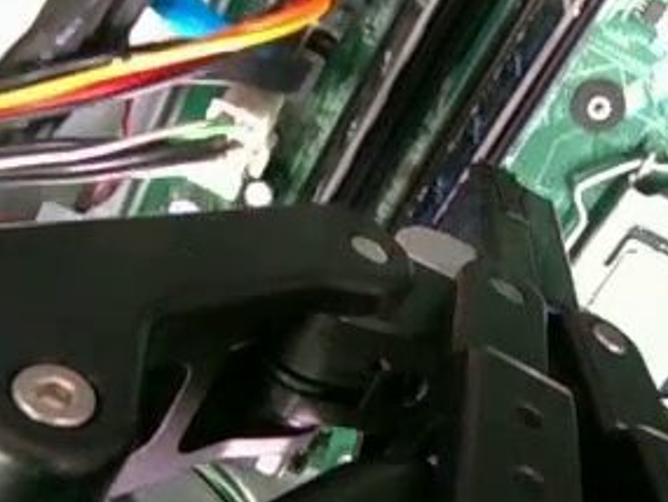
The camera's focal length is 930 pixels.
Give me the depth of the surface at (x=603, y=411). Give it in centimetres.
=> 11.0
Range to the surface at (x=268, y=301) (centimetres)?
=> 10.5
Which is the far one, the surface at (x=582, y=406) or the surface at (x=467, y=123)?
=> surface at (x=467, y=123)
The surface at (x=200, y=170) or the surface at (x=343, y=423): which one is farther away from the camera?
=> surface at (x=200, y=170)
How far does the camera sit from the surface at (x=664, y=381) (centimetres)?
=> 22.4
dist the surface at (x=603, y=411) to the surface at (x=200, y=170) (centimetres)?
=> 10.2
